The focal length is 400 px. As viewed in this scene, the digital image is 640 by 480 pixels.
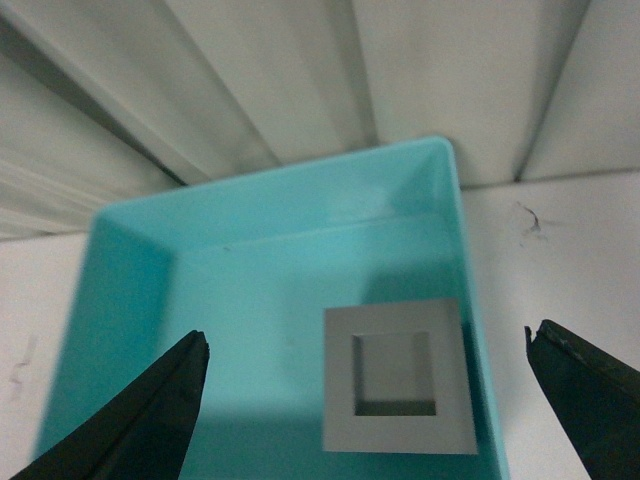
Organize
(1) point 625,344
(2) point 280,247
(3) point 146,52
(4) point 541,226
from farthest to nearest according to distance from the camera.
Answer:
(2) point 280,247 > (4) point 541,226 > (1) point 625,344 > (3) point 146,52

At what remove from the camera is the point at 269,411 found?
0.340 meters

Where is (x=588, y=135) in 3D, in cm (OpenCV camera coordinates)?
(18.9, -7.7, 27.8)

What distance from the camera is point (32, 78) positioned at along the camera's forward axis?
264 mm

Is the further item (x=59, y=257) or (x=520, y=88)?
(x=59, y=257)

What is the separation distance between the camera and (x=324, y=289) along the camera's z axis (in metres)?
0.374

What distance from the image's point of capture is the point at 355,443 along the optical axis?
240 mm

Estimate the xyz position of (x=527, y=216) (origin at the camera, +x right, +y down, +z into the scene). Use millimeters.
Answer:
(180, -25, 344)

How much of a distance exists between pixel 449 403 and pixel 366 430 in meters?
0.052

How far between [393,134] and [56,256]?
0.463 m

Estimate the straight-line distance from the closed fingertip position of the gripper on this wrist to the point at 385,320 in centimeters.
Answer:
17.0

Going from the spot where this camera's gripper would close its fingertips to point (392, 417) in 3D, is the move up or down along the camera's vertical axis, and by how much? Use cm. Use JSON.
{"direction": "down", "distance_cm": 8.2}

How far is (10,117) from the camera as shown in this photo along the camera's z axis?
0.895ft

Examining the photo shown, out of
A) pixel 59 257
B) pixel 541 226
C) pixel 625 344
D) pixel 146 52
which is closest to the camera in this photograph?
pixel 146 52

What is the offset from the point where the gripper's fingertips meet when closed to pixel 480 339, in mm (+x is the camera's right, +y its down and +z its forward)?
(82, 31, 123)

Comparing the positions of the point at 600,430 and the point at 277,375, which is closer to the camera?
the point at 600,430

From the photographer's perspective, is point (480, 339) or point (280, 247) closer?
point (480, 339)

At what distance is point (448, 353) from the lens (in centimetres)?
24.5

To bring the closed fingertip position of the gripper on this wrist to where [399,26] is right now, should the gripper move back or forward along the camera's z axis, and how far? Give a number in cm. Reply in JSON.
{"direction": "forward", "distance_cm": 9.7}

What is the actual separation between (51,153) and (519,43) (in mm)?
340

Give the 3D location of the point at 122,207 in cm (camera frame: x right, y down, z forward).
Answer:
(-18.2, -3.4, 36.3)

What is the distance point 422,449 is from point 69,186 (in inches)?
14.43

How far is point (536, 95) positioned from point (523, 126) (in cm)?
3.3

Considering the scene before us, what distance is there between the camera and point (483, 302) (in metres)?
0.329

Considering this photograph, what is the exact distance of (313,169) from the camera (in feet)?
1.014

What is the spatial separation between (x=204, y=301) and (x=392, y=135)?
0.836 ft

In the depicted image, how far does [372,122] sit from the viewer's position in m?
0.287
